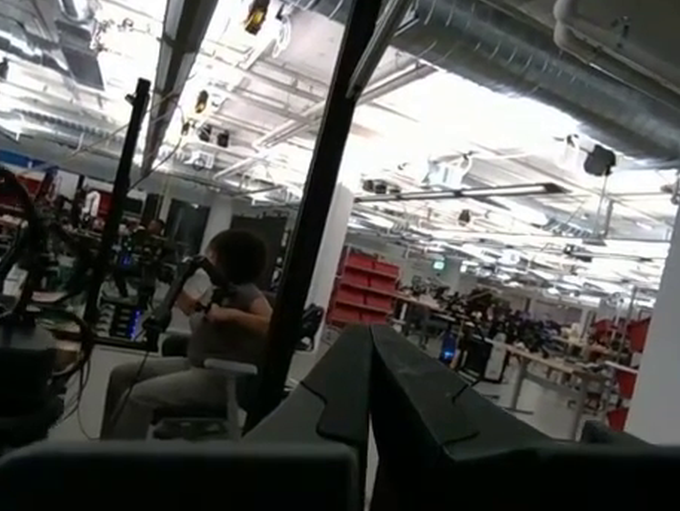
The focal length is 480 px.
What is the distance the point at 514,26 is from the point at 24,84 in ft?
14.938

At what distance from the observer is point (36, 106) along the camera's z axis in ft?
15.603

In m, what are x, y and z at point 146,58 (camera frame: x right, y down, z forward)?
(-1.742, -1.768, 4.303)

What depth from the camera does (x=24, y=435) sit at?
314mm

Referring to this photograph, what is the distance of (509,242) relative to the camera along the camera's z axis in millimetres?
5367

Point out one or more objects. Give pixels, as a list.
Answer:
- seated person (209, 341)

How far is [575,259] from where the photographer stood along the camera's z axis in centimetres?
501.5

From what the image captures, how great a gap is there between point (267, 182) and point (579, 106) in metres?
3.160

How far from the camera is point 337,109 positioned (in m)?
0.708

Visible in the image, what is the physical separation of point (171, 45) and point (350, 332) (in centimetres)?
312.8

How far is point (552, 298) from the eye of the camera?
17.012 ft

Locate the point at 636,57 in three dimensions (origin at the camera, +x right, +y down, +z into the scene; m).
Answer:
(1.506, -1.007, 2.481)

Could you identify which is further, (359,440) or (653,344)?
(653,344)

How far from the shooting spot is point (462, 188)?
5159 mm

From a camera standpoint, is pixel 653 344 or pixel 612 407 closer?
pixel 653 344

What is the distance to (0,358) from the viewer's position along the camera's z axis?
0.299m

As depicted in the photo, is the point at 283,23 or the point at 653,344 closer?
the point at 653,344

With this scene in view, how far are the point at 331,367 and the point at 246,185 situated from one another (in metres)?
5.302
